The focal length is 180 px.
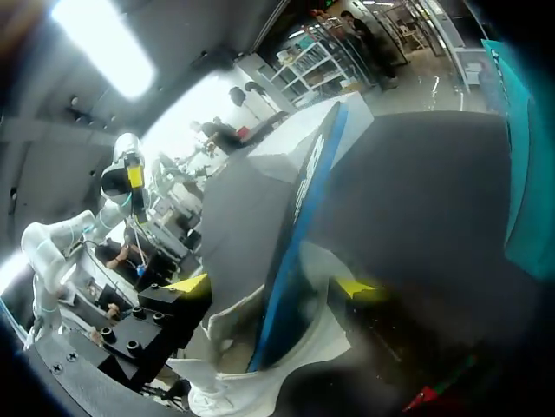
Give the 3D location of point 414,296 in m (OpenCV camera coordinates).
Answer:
(0.143, 0.086, 0.127)

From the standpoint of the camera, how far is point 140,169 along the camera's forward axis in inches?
10.45

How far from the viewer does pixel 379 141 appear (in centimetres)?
33.4

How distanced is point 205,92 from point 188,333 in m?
4.967

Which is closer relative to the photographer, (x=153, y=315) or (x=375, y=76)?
(x=153, y=315)

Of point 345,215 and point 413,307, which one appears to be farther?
point 345,215

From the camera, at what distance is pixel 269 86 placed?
4.213 meters

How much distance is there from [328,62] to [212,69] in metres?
2.942

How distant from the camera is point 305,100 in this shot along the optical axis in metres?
3.292

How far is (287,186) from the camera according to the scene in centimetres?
50.1

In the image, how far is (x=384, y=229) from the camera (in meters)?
0.207

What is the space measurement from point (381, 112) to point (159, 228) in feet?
10.720

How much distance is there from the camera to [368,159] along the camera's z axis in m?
0.322

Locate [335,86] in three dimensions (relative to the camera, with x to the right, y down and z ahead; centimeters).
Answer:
(129.0, -252.3, 294.0)

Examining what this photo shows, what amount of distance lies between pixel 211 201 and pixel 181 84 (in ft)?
13.723

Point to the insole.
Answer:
(298, 218)

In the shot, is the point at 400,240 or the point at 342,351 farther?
the point at 400,240

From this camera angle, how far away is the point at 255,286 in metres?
0.312
